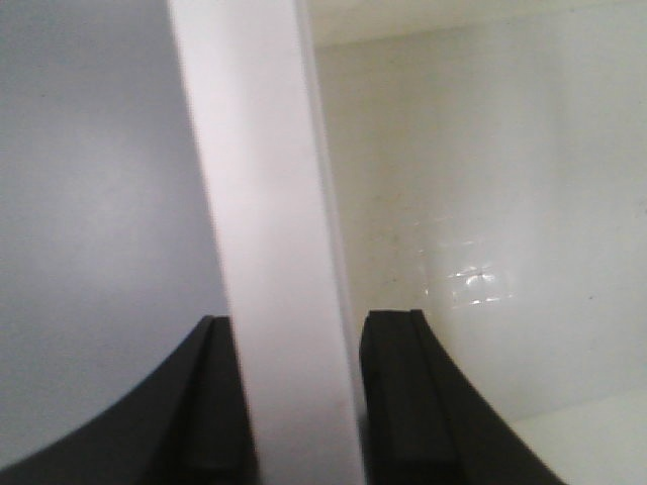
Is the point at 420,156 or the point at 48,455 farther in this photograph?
the point at 420,156

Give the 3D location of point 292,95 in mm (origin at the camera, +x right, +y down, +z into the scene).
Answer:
(-3, -19, 75)

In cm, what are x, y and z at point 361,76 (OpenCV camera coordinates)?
(2.9, -8.5, 29.2)

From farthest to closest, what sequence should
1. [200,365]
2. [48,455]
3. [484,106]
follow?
[484,106], [200,365], [48,455]

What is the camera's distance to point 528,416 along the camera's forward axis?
0.30 metres

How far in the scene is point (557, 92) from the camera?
0.976 ft

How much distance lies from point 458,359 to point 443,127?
13.8 cm

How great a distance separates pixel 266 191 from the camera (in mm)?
76

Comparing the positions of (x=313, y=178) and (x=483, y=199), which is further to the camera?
(x=483, y=199)

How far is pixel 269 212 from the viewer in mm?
76

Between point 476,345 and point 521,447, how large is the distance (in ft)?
0.80

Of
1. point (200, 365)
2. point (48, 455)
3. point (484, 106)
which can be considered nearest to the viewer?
point (48, 455)

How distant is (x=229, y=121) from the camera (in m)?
0.07

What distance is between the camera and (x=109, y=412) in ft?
0.24

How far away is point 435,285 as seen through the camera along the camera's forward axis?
29.6cm

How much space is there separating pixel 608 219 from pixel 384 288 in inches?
5.70

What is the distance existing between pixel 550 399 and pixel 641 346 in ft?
0.20

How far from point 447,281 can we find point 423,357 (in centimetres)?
21.3

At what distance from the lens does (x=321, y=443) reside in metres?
0.08

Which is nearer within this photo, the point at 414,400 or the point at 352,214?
the point at 414,400

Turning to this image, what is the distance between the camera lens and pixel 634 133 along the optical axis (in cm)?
30.8

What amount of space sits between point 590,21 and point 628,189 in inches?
4.10

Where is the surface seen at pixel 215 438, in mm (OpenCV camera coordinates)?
(-14, 32, 75)
